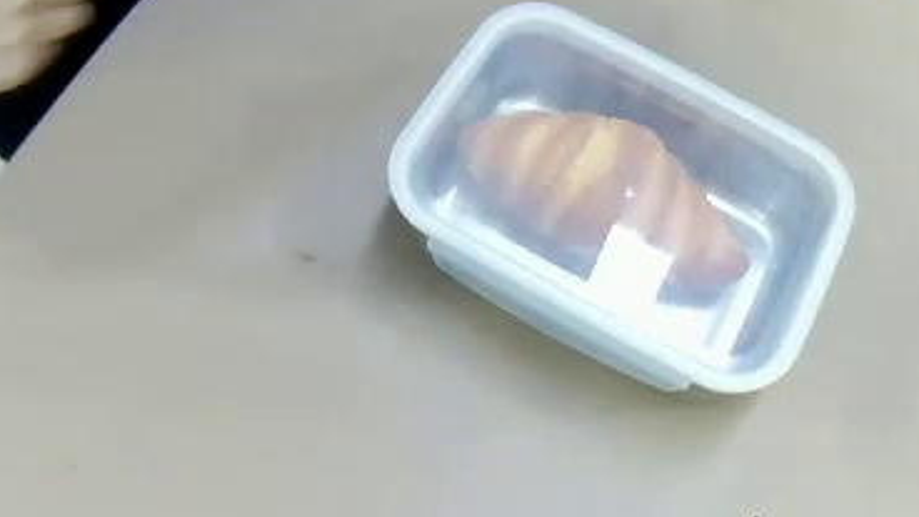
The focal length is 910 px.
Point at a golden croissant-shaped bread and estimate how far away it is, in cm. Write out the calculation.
Location: (573, 178)
Opposite edges: (462, 143), (729, 227)
Size in pixels = √((729 − 462)² + (227 − 143)²) = 280 px
True size ≈ 13.2 cm
Depth = focal length × true size / size in pixels = 910 × 13.2 / 280 = 42.9 cm
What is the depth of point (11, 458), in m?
0.378
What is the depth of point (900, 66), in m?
0.495
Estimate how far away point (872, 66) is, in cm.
49.2
